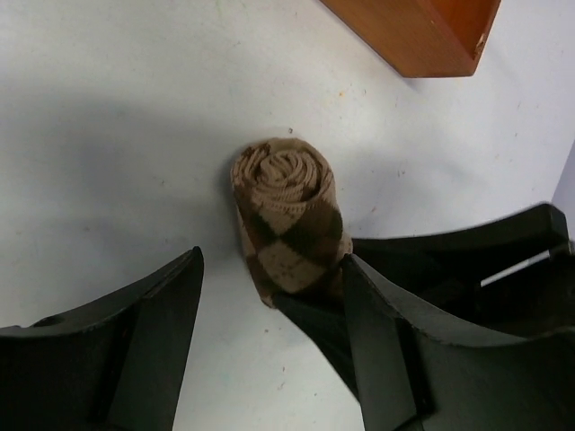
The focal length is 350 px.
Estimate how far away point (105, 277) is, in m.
0.152
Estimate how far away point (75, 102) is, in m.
0.127
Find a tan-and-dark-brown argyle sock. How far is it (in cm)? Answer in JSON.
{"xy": [296, 242], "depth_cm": 14.7}
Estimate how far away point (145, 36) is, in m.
0.136
